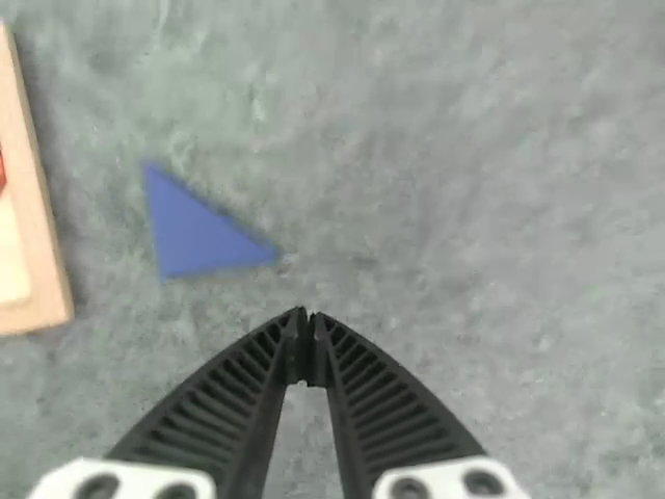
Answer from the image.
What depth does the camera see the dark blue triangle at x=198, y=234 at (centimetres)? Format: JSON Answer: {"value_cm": 18.6}
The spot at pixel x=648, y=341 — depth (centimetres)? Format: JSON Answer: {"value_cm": 24.3}
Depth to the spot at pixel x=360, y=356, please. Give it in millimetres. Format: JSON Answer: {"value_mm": 112}
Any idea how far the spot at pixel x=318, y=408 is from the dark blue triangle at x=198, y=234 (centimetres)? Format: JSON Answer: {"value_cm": 9.1}
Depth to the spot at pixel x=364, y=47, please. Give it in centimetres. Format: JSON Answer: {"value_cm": 21.3}
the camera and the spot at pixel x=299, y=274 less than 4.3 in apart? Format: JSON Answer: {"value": false}
